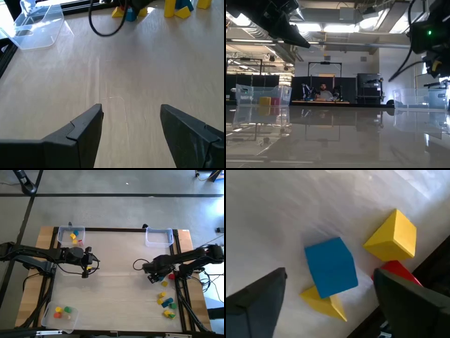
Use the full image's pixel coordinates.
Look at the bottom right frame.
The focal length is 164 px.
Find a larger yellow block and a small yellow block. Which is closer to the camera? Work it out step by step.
Larger yellow block: at (392, 236), depth ≈ 11.4 cm
Small yellow block: at (324, 302), depth ≈ 13.9 cm
Depths: 11.4 < 13.9
Closer to the camera: larger yellow block
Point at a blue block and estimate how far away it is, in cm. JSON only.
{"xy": [331, 266], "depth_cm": 11.6}
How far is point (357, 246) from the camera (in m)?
0.14
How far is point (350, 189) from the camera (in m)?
0.12
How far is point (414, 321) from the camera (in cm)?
7.2
